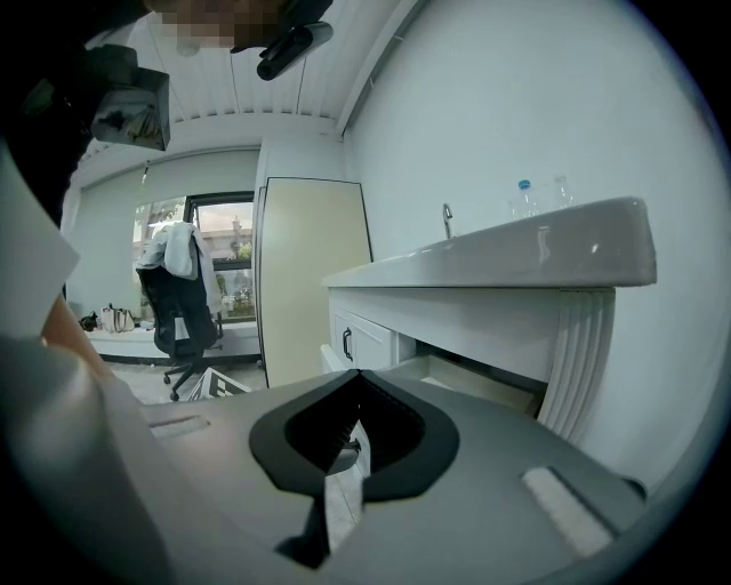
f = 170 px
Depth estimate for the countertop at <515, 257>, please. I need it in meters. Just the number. 0.10
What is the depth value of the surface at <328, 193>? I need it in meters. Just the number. 1.54
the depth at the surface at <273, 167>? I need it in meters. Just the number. 1.62
